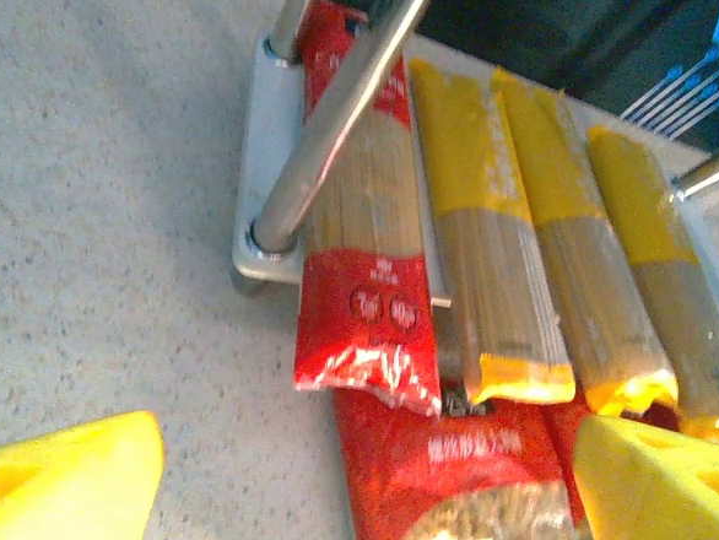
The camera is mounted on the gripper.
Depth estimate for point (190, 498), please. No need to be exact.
Roughly 26 cm.
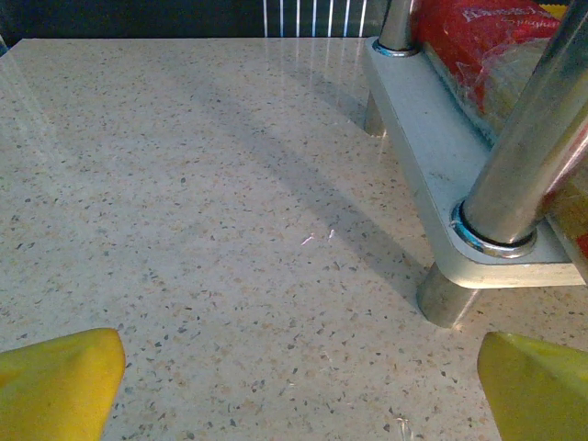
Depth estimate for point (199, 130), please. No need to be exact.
Roughly 28 cm.
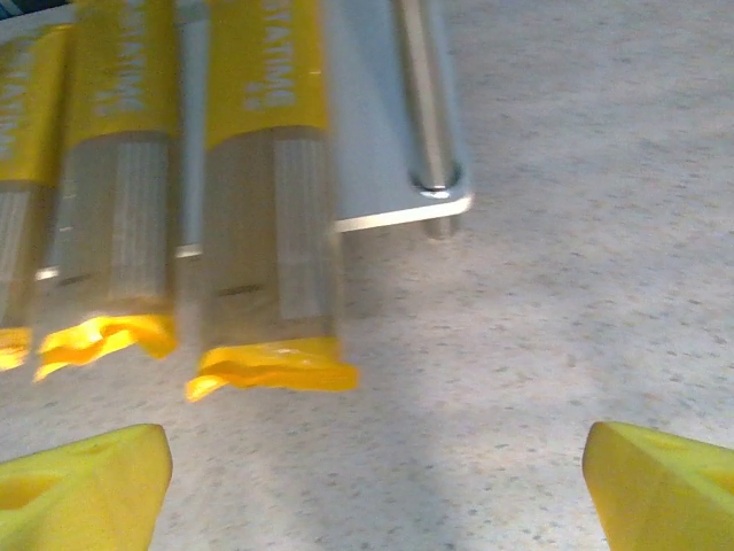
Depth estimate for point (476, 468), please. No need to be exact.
Roughly 27 cm.
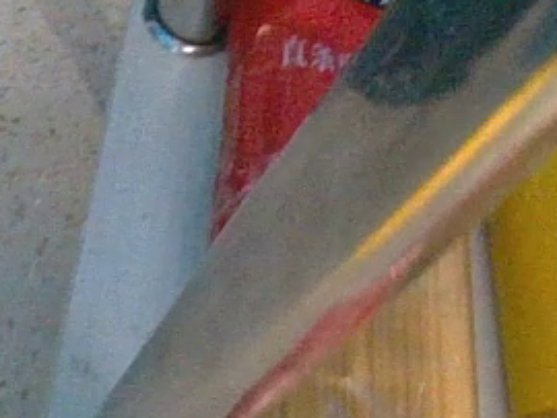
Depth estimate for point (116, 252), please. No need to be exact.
Roughly 22 cm.
